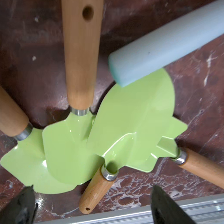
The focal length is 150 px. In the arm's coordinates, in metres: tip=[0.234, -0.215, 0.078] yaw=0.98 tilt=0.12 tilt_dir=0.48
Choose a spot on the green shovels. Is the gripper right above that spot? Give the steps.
Green shovels: pixel (69, 152)
Where the gripper would land: (85, 130)
Offset right in the picture ~ -0.019 m
Offset up in the picture ~ -0.026 m
Picture right, in the arm's axes = (cos(yaw), sin(yaw)) = (cos(0.98), sin(0.98)) = (0.557, 0.830)
Picture up, in the arm's axes = (-sin(yaw), cos(yaw)) = (-0.830, 0.557)
Move = offset right * picture right + offset up * picture up = -0.019 * (0.557, 0.830) + (-0.026) * (-0.830, 0.557) = (0.011, -0.030) m
New position = tip + move = (0.234, -0.215) + (0.011, -0.030) = (0.245, -0.245) m
Length of the move = sqrt(0.011**2 + (-0.030)**2) = 0.032 m
Lined up (within 0.02 m)? 0.032 >= 0.02, so no
